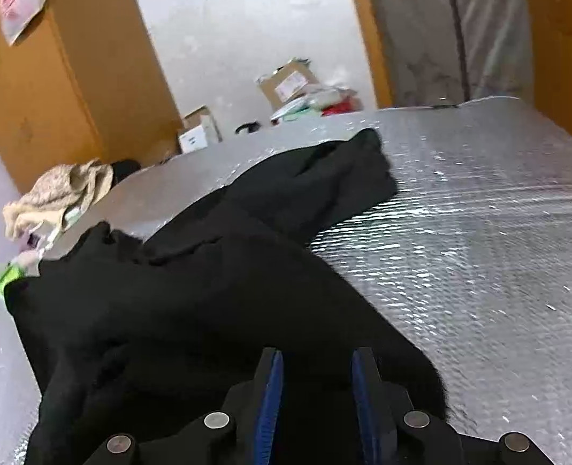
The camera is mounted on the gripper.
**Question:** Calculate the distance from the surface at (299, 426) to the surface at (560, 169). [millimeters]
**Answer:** 350 mm.

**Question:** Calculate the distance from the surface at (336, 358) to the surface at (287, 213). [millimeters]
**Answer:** 154 mm.

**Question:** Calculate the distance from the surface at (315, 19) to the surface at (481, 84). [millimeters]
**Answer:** 872 mm.

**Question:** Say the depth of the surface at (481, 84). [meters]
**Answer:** 1.336 m.

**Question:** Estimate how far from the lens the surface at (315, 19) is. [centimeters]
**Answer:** 116.7 cm.

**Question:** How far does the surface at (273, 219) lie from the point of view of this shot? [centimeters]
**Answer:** 28.7 cm.

